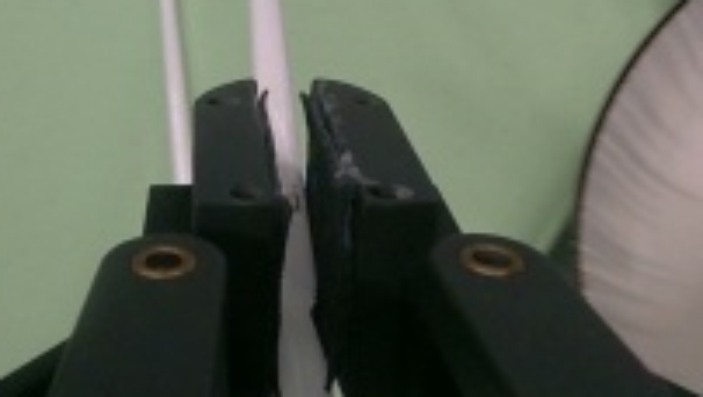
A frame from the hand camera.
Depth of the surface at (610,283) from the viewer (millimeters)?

about 157 mm

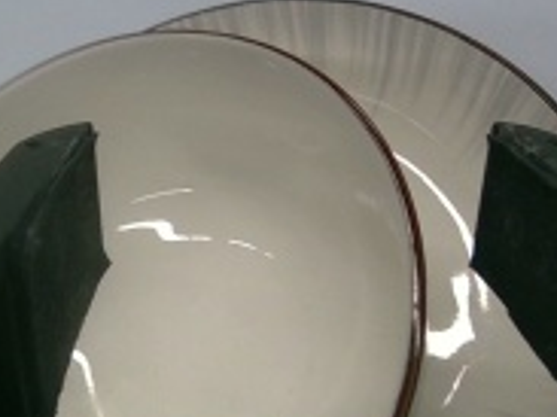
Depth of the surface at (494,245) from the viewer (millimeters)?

about 104 mm

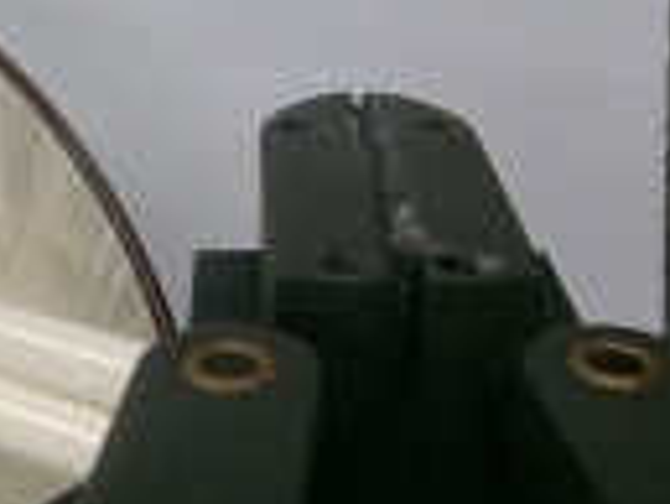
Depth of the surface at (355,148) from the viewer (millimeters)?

about 104 mm

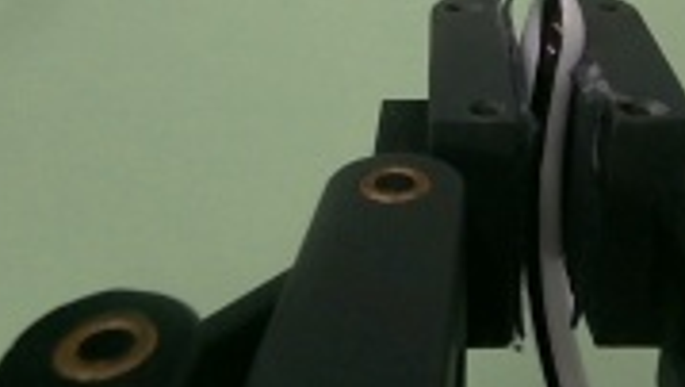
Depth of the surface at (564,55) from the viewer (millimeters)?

about 93 mm

